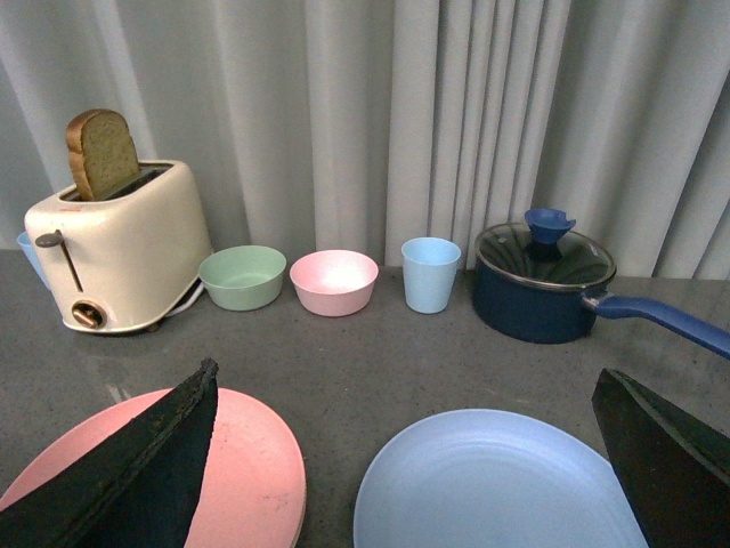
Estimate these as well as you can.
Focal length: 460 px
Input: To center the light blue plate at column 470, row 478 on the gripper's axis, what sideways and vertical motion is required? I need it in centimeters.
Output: Shift 8.1 centimeters to the right and 26.8 centimeters down.
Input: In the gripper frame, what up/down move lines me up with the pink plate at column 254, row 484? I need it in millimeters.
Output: The up/down move of the end effector in its own frame that lines it up with the pink plate at column 254, row 484 is 264 millimeters down.
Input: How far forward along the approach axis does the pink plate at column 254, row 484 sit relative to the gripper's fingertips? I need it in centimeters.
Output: The pink plate at column 254, row 484 is 16.2 centimeters ahead.
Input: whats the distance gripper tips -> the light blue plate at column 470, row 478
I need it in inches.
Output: 12.9 inches, roughly.
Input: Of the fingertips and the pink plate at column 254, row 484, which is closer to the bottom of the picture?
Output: The pink plate at column 254, row 484 is nearer the bottom of the picture than the fingertips.
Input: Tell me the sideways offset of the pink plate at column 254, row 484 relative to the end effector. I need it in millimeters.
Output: Looks like 100 millimeters to the left.
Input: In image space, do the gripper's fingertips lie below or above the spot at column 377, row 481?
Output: The gripper's fingertips appear above the spot at column 377, row 481 in the photo.
